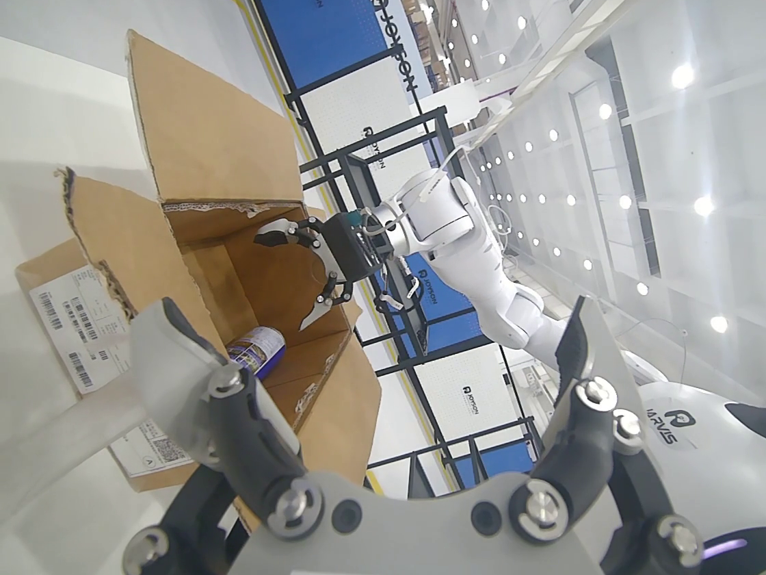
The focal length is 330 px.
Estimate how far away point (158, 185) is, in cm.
22.7
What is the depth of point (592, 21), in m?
3.884
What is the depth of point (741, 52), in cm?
316.7
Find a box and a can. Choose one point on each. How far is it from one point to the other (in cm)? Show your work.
Box: at (343, 402), depth ≈ 42.2 cm
Can: at (256, 350), depth ≈ 43.8 cm
Difference across the image ≈ 13.7 cm
Depth difference = 43.8 - 42.2 = 1.6 cm
Distance = √(difference across the image² + depth difference²) = √(13.7² + 1.6²) = 13.8 cm
